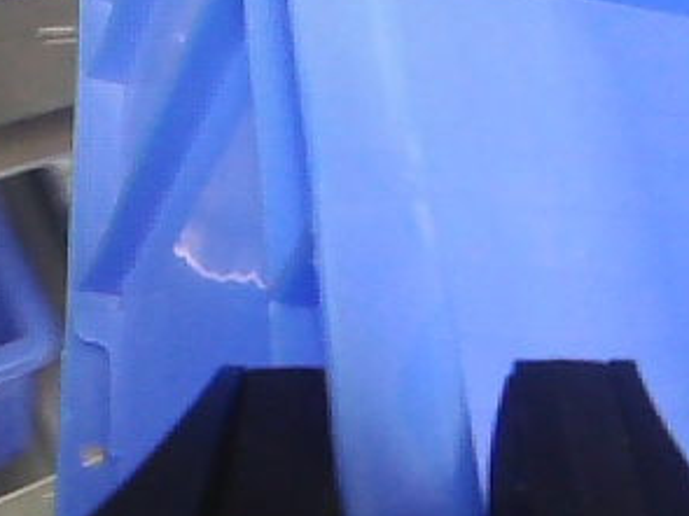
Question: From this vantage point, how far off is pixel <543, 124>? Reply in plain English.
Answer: Pixel <543, 124> has a depth from the camera of 14.3 inches.

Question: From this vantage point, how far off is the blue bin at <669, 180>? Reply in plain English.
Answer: The blue bin at <669, 180> has a depth from the camera of 14.7 inches.

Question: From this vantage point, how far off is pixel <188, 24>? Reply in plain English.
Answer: Pixel <188, 24> has a depth from the camera of 7.7 inches.

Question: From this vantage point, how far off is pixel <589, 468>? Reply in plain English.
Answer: Pixel <589, 468> has a depth from the camera of 3.6 inches.

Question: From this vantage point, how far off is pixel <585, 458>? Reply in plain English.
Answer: Pixel <585, 458> has a depth from the camera of 3.7 inches.

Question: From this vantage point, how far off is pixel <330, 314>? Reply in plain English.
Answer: Pixel <330, 314> has a depth from the camera of 4.4 inches.

